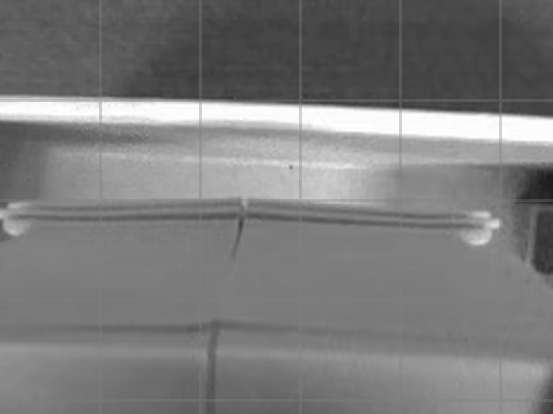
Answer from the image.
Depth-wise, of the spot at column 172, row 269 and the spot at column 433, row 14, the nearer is the spot at column 172, row 269.
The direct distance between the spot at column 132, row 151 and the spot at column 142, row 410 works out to 15 cm.
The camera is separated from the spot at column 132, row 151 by 20 cm.
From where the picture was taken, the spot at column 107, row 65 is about 21 cm away.
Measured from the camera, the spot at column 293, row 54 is 22 cm away.
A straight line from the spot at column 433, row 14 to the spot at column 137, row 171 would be 9 cm long.
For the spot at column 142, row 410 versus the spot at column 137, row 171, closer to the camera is the spot at column 142, row 410.
